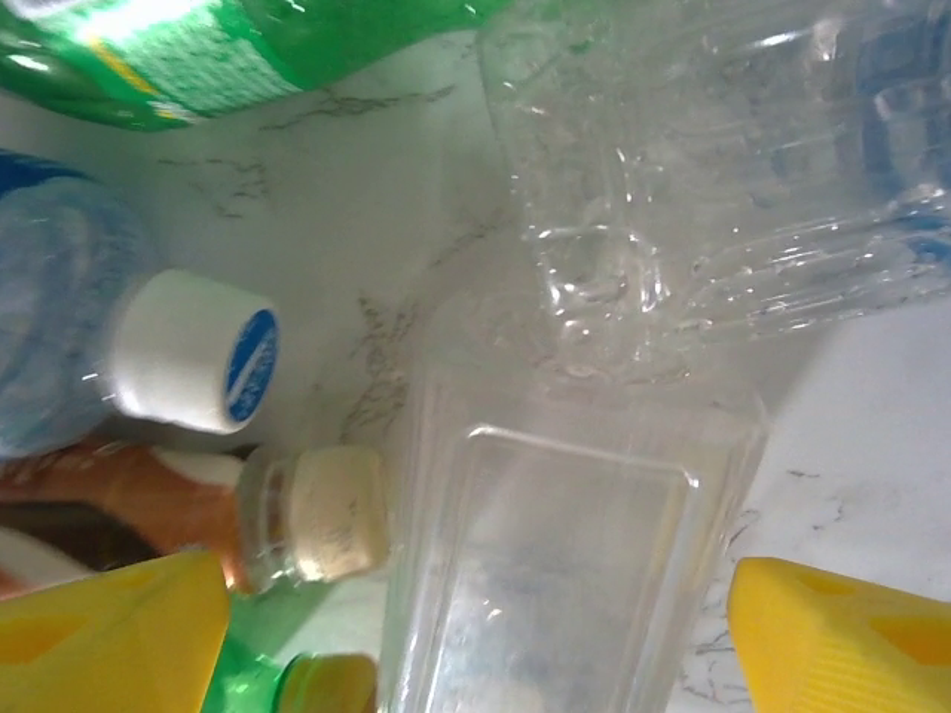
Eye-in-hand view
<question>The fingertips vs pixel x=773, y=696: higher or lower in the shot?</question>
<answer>higher</answer>
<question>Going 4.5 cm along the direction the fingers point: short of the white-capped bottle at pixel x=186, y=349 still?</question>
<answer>no</answer>
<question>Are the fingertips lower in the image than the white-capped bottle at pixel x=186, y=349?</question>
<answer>yes</answer>
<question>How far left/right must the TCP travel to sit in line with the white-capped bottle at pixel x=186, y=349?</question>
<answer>left: 5.4 cm</answer>
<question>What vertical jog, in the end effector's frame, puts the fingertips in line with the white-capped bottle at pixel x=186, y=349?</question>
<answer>up: 2.9 cm</answer>
